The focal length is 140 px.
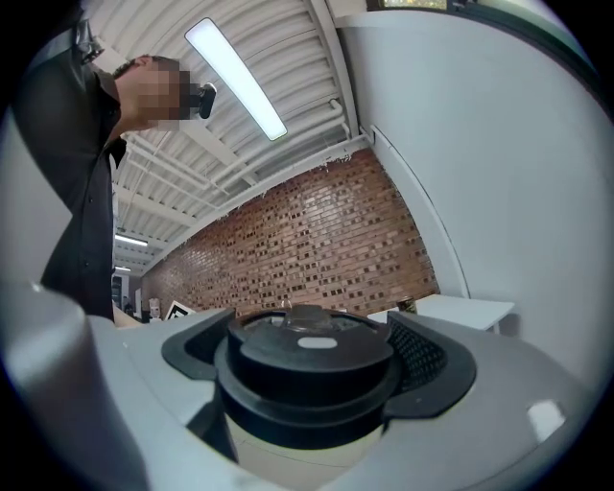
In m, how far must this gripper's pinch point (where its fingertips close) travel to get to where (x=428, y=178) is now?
1.081

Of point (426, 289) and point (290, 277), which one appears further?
point (290, 277)

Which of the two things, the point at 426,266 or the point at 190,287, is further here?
the point at 190,287

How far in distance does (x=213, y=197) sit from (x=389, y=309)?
294.1cm

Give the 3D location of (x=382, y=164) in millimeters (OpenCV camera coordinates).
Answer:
(779, -841, 1385)

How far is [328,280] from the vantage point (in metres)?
1.312

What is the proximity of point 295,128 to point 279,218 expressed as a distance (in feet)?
3.324

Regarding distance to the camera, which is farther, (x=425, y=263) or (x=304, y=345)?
(x=425, y=263)

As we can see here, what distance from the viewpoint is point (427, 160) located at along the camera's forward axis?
0.665 meters

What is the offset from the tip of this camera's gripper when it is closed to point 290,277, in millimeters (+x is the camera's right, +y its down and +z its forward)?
(-204, 318, 1349)

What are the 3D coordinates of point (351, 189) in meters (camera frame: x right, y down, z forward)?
(0.428, -0.548, 1.450)

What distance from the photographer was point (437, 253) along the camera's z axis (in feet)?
2.903

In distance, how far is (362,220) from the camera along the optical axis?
1.335 m

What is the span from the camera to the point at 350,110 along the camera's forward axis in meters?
1.251

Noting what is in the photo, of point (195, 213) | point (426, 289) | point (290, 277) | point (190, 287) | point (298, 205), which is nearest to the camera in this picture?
point (426, 289)

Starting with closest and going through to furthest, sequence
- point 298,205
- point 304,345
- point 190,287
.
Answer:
point 304,345 < point 298,205 < point 190,287

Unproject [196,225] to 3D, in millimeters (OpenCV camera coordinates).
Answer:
(-2238, -306, 2404)

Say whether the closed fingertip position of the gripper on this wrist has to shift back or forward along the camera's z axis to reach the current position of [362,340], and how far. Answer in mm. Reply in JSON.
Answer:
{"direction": "back", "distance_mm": 40}

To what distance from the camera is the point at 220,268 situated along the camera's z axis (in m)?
1.865

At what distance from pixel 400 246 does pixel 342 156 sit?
1.235 meters

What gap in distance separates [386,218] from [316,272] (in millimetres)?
839

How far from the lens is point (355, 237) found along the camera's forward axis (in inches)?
52.00

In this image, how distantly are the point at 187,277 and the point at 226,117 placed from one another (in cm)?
263.5

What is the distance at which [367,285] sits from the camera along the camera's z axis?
118.0 centimetres

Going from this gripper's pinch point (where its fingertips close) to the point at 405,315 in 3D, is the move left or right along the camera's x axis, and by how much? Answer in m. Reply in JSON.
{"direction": "right", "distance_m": 0.077}

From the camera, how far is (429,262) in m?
1.035

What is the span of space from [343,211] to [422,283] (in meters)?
0.977
